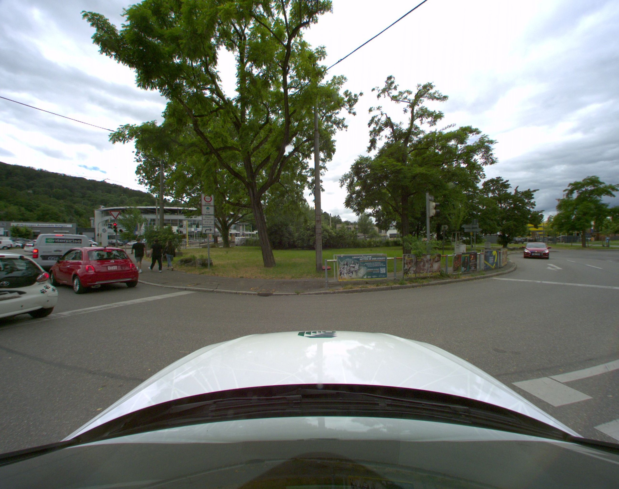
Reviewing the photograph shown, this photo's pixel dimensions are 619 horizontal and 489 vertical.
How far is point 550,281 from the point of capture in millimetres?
8737

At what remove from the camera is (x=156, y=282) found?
9566 millimetres

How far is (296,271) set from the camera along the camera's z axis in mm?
11055

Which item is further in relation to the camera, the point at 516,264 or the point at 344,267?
the point at 516,264

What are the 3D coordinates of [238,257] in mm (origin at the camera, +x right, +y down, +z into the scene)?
(-5926, 1157, 18144)

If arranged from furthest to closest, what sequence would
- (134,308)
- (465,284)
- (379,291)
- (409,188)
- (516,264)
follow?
1. (516,264)
2. (409,188)
3. (465,284)
4. (379,291)
5. (134,308)

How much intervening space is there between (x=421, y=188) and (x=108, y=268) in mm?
14793

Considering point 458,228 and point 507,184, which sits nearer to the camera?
point 458,228

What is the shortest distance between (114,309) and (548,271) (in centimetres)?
1801

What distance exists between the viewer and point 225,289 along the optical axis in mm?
8221

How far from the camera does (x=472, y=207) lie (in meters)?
28.8

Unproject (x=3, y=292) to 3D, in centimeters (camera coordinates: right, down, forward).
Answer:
(-578, 91, 432)

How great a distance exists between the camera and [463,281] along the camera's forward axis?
360 inches

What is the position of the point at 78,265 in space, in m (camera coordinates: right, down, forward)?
(-7.70, 0.73, 7.58)

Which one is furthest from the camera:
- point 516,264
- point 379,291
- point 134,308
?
point 516,264

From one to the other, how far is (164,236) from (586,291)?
2612cm

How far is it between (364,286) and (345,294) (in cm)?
80

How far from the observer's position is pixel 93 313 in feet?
18.0

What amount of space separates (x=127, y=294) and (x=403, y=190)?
14.1m

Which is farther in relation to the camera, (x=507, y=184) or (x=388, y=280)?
(x=507, y=184)

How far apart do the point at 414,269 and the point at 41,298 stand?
10364 millimetres

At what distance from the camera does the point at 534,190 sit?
3546 cm

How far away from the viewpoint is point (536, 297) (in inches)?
250
